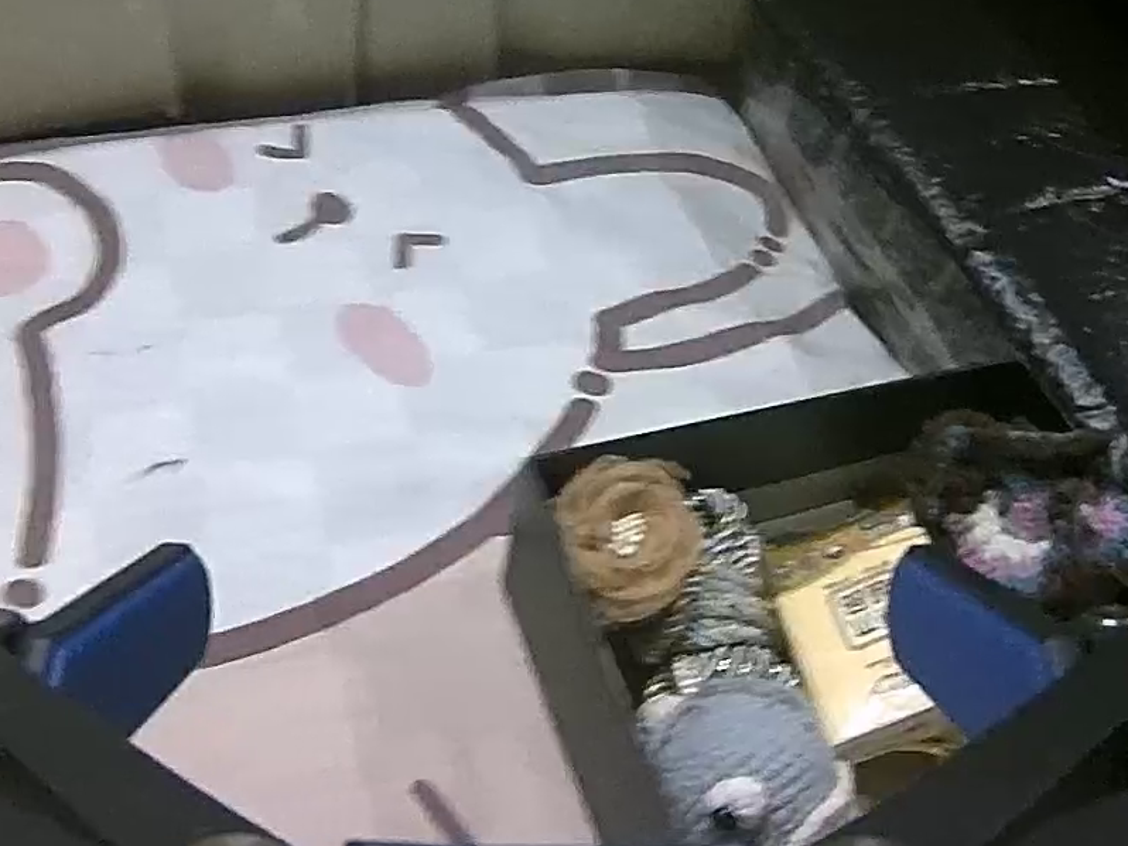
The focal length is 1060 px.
(1) From this view, does the brown fabric flower at 625,518 appear narrower than 9.3 cm?
Solution: yes
(2) Which way along the image's horizontal axis does the brown fabric flower at 625,518 need to go to meet the gold packet at 830,583? Reply with left or right.
Solution: right
(3) For horizontal centring in the photo, must the black box at 790,461 travel left or right?
Solution: left
